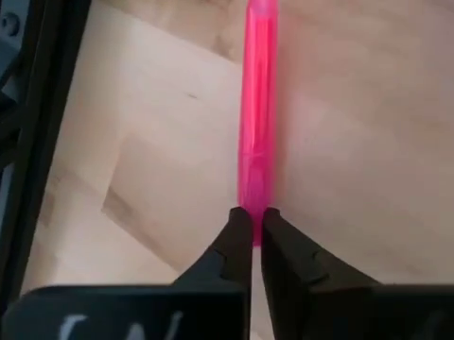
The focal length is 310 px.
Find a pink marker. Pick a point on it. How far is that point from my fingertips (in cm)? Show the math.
Where the fingertips would meet: at (257, 226), depth ≈ 11.0 cm
Pink marker: at (257, 118), depth ≈ 10.2 cm
Forward = object depth − fingertip depth = 10.2 − 11.0 = -0.8 cm
Right of the fingertips ≈ -0.1 cm
Down from the fingertips ≈ -3.7 cm
Straight-line distance = √(forward² + right² + down²) = √((-0.8)² + (-0.1)² + (-3.7)²) = 3.8 cm
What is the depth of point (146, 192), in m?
0.138
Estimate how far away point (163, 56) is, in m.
0.123
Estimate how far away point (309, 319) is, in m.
0.059
